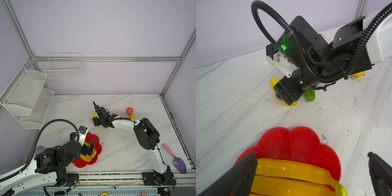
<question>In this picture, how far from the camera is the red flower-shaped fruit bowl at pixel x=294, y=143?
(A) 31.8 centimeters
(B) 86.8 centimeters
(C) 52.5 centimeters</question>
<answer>A</answer>
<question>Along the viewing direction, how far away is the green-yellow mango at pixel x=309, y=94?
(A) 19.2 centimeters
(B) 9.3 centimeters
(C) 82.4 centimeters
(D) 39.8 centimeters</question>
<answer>D</answer>
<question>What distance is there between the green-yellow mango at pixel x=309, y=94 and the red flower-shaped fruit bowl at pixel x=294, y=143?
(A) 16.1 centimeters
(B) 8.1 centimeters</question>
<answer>A</answer>
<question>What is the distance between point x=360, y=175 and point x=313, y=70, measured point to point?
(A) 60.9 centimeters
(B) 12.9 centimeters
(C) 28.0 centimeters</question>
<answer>C</answer>
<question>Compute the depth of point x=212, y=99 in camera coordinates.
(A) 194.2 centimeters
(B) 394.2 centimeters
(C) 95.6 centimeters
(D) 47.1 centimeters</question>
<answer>D</answer>
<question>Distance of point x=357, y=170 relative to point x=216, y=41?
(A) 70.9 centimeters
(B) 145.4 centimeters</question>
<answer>A</answer>
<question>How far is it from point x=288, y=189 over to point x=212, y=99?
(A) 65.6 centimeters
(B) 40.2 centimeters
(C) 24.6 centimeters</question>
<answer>B</answer>
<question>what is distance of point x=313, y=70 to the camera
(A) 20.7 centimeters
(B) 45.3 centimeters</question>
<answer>A</answer>
